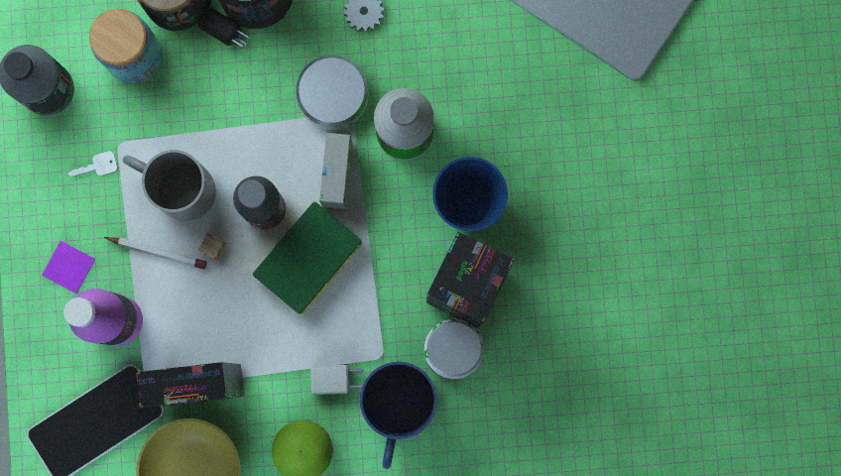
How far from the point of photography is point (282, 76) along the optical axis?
201.0cm

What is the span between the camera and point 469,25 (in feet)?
6.615

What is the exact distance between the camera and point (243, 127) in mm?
2002

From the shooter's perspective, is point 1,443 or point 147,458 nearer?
point 147,458

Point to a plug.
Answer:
(220, 27)

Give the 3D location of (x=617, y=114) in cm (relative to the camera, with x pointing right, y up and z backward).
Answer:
(23.5, 14.8, -200.7)

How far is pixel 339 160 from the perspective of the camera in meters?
1.931

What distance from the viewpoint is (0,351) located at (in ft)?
8.837

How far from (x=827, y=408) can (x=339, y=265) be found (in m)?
0.598

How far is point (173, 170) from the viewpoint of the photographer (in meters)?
1.994

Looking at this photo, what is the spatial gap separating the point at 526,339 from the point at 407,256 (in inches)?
6.76

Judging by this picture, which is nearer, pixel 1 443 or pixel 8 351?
pixel 8 351

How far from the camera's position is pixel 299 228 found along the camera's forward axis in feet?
6.424

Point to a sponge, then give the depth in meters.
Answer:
[307,258], 1.955 meters

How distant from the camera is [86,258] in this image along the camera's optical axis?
1.988 m

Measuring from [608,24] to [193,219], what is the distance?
21.47 inches

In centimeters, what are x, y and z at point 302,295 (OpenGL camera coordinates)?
(-13.7, -6.6, -195.1)

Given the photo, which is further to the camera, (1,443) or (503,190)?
(1,443)

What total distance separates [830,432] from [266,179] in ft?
2.375
